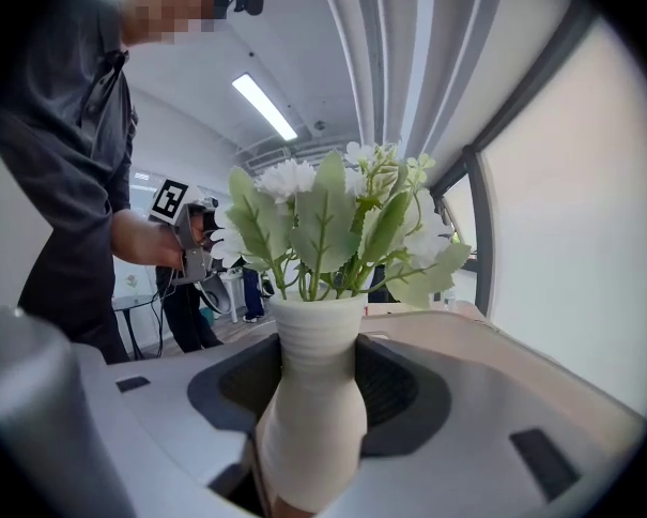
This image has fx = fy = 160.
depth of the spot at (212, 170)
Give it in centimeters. 230.6
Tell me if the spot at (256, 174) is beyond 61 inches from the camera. Yes.
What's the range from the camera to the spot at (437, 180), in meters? 1.418
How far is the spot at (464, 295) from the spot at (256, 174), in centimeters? 373.6
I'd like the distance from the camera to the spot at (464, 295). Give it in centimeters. 114.0
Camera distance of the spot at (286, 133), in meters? 1.866
